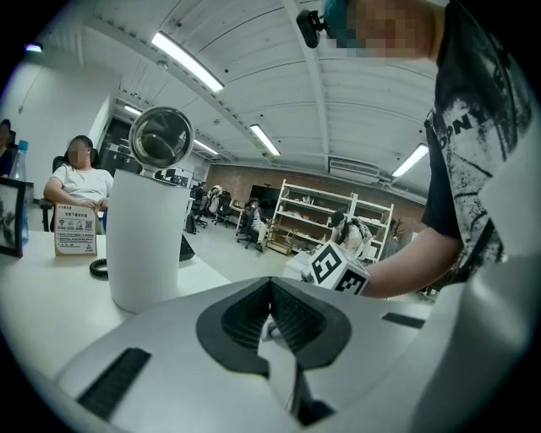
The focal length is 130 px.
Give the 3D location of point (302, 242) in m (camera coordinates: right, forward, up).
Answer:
(0.957, 3.677, -0.786)

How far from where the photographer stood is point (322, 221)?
3.682m

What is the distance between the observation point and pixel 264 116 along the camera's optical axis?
2317mm

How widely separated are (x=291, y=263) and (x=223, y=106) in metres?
3.317

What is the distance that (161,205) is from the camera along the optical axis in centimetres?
14.6

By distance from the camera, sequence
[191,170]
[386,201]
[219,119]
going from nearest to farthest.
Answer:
[219,119] → [386,201] → [191,170]

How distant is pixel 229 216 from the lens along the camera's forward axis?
473.4cm

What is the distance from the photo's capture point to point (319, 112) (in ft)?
5.234

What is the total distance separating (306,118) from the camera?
208.0 cm

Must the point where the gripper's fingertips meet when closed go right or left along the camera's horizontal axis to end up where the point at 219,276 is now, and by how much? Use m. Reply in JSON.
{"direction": "left", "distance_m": 0.160}

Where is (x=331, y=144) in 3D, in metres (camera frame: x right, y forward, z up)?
(1.459, 2.608, 1.696)

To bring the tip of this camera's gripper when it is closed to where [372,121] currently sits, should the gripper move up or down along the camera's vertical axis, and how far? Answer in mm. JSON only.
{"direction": "up", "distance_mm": 1642}

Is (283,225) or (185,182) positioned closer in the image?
(185,182)

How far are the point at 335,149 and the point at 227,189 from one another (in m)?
4.012

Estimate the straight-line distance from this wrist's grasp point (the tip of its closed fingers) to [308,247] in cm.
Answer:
369.8

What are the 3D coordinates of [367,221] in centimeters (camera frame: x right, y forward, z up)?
(244.2, 274.8, -13.3)

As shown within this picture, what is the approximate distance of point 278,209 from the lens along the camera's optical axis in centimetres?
378.4

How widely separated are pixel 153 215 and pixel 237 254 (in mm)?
2485

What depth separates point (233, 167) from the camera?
490.0cm

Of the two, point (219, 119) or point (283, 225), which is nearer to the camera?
point (219, 119)

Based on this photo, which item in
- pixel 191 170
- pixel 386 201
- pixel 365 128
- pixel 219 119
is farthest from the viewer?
pixel 191 170

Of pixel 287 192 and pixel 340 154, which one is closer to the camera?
pixel 340 154

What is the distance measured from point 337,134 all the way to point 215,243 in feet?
11.440

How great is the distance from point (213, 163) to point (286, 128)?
364.0 centimetres

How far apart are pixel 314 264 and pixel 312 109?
261.2 cm

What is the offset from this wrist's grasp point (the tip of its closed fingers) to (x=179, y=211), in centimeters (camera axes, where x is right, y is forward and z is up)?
(-15.4, 7.1, 6.1)

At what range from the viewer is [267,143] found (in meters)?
2.774
